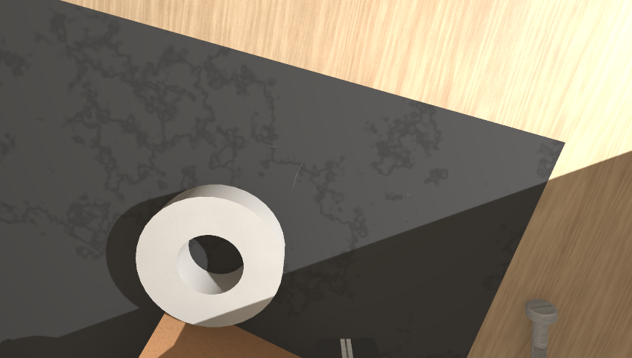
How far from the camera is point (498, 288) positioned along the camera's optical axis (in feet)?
0.671

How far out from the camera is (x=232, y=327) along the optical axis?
7.91 inches

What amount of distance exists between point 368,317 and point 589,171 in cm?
14.1

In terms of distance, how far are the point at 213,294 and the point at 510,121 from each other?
170mm

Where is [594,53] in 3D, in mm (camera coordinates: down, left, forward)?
(-60, -132, 170)

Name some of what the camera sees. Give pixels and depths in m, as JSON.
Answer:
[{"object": "bolt", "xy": [539, 324], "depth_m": 0.199}]

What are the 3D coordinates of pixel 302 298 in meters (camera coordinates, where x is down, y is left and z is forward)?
(0.067, 0.008, 0.201)

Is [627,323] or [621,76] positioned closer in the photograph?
[621,76]

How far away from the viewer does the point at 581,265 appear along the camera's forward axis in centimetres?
20.2

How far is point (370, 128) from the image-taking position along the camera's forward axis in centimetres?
17.6

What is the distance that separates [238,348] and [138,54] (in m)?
0.154

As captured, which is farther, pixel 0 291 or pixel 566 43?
pixel 0 291

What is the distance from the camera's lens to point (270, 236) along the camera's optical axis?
169mm

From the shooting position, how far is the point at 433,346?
0.699 feet

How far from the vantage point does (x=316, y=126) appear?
0.175 m

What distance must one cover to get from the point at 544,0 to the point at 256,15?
0.428 ft

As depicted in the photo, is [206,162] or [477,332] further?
[477,332]

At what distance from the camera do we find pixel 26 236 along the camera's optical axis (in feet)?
0.609
